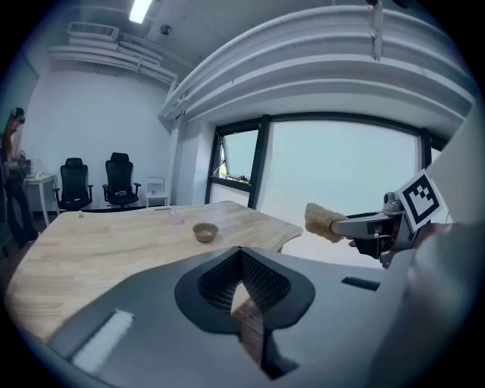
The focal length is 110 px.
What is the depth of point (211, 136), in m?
1.789
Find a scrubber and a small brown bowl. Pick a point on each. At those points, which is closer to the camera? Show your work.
Scrubber: pixel (323, 221), depth ~ 19.0 cm
Small brown bowl: pixel (204, 232), depth ~ 51.6 cm
Compare the depths: 19.0 < 51.6
Closer to the camera: scrubber
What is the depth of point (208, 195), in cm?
199.0
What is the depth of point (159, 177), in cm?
215.5
